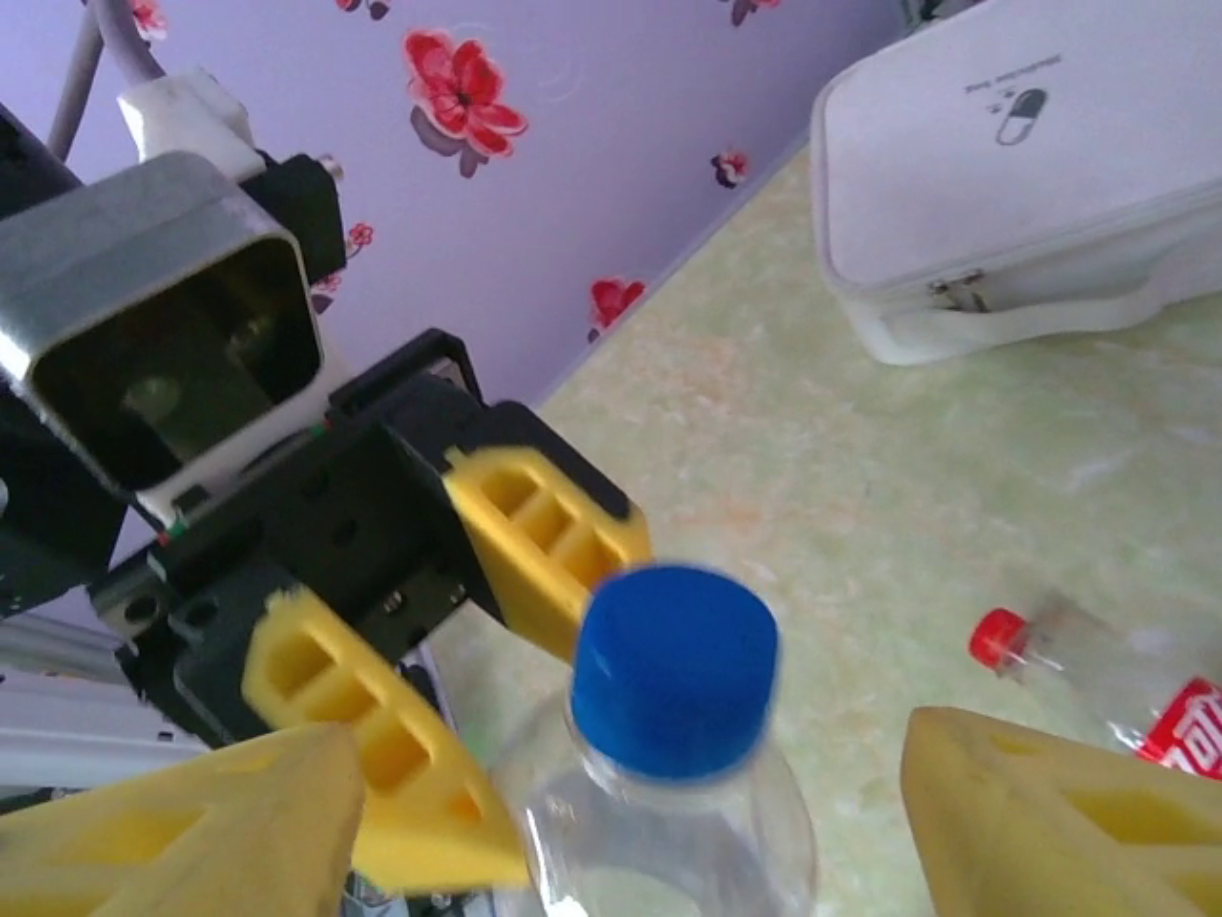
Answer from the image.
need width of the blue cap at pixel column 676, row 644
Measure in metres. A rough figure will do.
0.03 m
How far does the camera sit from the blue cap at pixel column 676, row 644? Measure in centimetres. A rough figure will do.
11 cm
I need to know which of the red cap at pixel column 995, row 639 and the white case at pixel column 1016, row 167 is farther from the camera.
the white case
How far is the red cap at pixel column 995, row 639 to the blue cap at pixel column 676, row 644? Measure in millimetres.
313 mm
